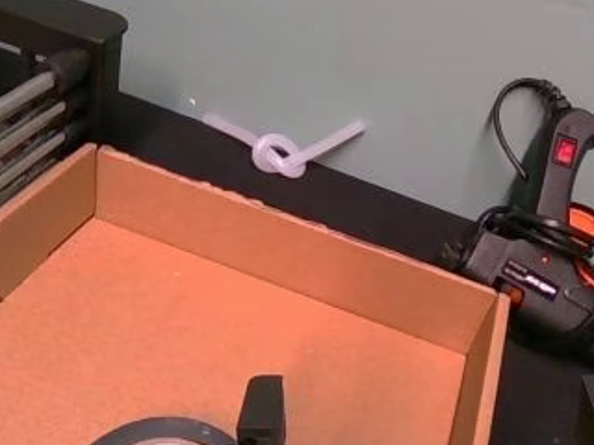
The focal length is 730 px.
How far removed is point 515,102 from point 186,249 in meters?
0.181

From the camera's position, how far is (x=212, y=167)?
41.8cm

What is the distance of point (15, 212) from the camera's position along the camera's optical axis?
0.992 feet

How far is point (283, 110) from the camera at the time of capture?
42.9cm

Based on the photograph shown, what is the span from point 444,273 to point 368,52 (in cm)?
13.7

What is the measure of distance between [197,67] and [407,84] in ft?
0.421

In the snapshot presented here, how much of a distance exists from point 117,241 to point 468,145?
0.186 meters

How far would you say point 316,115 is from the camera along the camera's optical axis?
422mm

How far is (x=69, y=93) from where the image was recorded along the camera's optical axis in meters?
0.330

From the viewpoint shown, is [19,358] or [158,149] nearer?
[19,358]

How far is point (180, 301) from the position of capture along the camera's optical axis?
332mm

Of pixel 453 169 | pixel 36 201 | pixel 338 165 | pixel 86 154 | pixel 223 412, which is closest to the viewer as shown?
pixel 223 412

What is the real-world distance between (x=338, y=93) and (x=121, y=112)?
0.134 metres

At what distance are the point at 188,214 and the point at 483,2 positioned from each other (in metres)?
0.175

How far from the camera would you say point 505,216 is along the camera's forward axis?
0.338 metres

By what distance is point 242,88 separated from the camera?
1.420 feet

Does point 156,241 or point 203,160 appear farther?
point 203,160

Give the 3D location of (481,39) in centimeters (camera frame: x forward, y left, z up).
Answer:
(35.7, -9.3, 9.3)

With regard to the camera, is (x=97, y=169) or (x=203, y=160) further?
(x=203, y=160)

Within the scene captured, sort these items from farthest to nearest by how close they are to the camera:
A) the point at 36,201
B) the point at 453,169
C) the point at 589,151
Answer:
the point at 453,169
the point at 589,151
the point at 36,201

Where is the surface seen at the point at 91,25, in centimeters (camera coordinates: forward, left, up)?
(33.6, 9.0, 8.8)

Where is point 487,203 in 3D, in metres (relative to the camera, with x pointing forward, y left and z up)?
(0.407, -0.108, 0.011)

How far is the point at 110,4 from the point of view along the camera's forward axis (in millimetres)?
439
